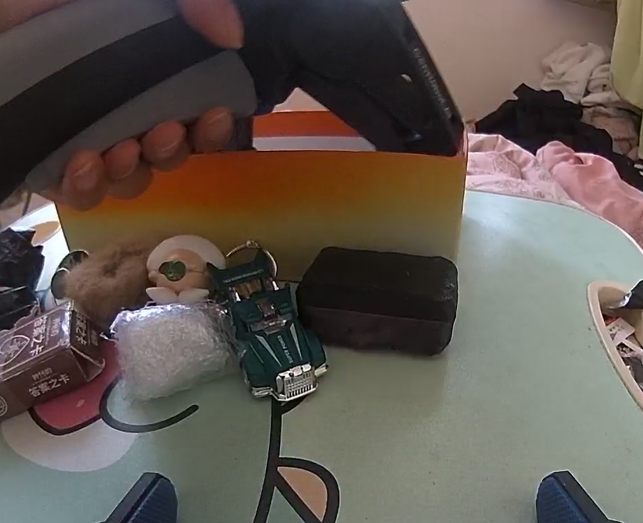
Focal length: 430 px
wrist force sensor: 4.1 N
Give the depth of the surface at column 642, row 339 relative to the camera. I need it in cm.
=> The estimated depth of the surface at column 642, row 339 from the camera is 16.9 cm.
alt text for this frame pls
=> A hand holds a grey and black device above a pale green table with small trinkets and an orange-yellow box.
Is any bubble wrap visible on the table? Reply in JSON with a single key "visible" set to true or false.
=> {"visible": true}
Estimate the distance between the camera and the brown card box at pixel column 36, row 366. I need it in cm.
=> The scene depth at the brown card box at pixel column 36, row 366 is 13.6 cm.
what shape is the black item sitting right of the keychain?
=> It's a rectangular block with slightly rounded edges.
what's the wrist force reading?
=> 4.1 N
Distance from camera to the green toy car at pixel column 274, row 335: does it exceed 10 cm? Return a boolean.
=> True
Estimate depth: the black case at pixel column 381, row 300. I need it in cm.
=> From the look of it, the black case at pixel column 381, row 300 is 15.8 cm from the camera.
